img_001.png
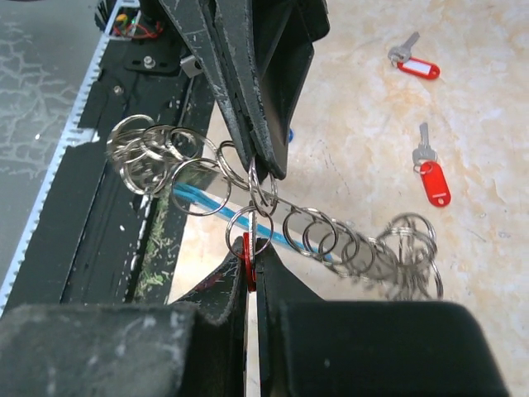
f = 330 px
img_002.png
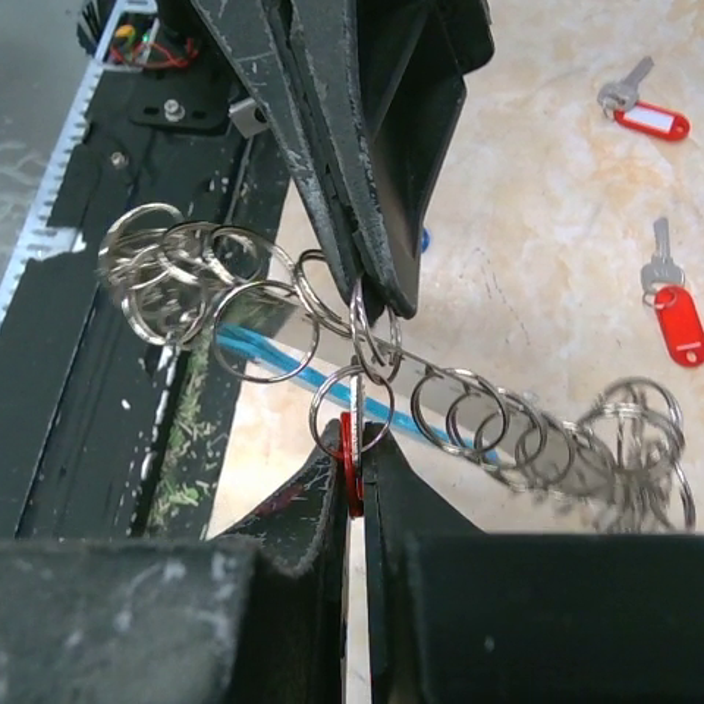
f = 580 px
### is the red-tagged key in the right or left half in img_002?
Right.

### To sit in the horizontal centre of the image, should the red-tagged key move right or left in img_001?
Left.

